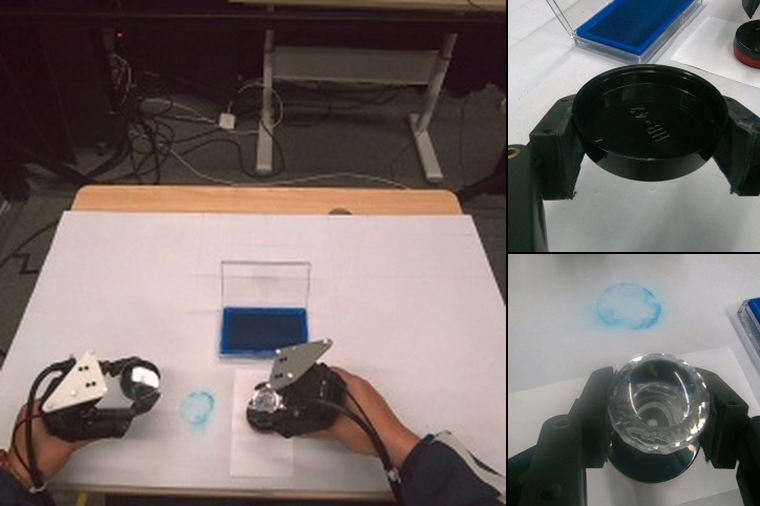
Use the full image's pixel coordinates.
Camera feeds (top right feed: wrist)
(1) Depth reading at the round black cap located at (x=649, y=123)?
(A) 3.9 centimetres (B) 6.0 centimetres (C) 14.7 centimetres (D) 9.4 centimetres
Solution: (D)
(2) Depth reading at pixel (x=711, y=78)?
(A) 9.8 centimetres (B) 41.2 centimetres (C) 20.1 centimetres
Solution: (C)
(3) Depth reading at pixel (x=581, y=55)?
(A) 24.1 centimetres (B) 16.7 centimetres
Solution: (A)
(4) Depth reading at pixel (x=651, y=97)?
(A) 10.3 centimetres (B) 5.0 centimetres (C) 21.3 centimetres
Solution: (A)
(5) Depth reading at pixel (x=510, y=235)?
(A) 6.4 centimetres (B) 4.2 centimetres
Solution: (B)
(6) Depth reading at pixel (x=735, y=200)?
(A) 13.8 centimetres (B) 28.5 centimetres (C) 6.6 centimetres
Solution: (A)
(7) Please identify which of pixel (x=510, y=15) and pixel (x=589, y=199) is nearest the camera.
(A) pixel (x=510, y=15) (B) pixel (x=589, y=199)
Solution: (B)
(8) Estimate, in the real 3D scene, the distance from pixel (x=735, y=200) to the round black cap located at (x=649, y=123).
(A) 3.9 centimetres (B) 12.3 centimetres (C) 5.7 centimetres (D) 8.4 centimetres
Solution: (D)
